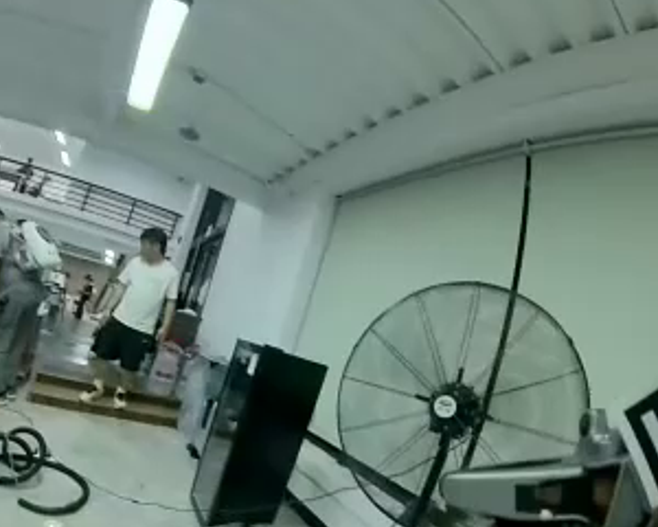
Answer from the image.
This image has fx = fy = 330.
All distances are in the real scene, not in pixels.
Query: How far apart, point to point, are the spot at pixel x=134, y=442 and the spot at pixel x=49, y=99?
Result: around 3.60 m
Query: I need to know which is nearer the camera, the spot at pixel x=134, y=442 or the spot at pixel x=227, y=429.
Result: the spot at pixel x=227, y=429
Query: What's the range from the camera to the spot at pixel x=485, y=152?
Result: around 2.24 m
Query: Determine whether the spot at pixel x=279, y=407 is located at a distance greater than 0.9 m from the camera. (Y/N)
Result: Y
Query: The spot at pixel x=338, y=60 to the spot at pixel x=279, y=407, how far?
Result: around 2.21 m
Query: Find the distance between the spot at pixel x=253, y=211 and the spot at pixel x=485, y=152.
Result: around 3.01 m
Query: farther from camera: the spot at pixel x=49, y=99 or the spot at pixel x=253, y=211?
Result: the spot at pixel x=253, y=211
